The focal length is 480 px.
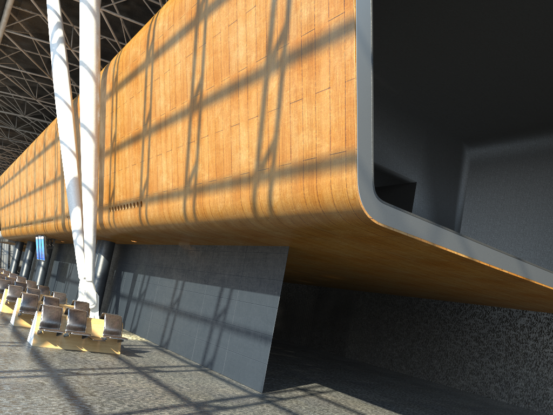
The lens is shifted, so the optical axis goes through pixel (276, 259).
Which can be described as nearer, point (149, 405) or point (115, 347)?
point (149, 405)

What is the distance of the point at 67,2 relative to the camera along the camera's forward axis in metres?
28.3

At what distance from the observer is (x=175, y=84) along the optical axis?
10069 millimetres

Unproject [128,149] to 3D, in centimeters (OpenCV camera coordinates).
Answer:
(-393, -292, 1266)

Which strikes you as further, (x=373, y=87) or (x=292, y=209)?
(x=373, y=87)

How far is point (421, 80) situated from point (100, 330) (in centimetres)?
1051

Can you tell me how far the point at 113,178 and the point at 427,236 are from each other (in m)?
10.1

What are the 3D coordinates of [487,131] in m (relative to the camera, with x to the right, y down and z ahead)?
(7.02, -4.25, 15.86)

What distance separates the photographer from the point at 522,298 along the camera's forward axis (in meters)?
11.3

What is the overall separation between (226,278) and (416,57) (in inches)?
283

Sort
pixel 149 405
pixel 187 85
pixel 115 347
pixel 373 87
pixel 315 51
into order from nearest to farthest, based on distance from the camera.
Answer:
1. pixel 315 51
2. pixel 149 405
3. pixel 187 85
4. pixel 115 347
5. pixel 373 87

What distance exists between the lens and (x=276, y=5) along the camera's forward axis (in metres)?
7.08

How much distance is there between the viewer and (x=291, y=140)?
6915 millimetres

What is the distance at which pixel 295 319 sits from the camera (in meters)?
26.0

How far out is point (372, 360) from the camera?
21101 mm

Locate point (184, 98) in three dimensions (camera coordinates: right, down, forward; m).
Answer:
(-1.89, -3.30, 9.76)

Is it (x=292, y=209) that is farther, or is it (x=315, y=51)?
(x=292, y=209)

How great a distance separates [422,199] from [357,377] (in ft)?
20.4

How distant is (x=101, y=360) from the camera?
9.87 meters

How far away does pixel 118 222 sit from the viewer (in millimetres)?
13733

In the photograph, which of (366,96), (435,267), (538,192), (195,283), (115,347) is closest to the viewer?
(366,96)

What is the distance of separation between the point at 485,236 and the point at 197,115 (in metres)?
11.3

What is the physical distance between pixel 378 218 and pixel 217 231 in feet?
14.4
